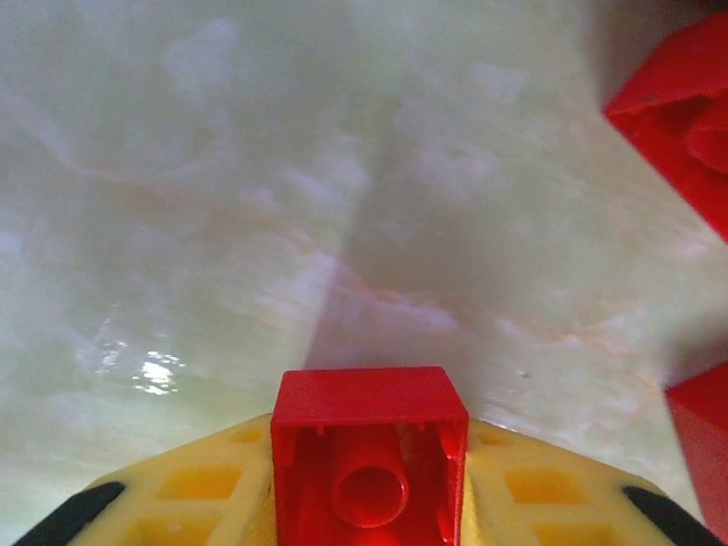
distance from camera to the point at column 76, row 321: 8.7 cm
nearest to cam (the point at column 337, row 88|the point at column 635, row 398): the point at column 337, row 88
the point at column 577, row 73 z-depth: 8.7 cm
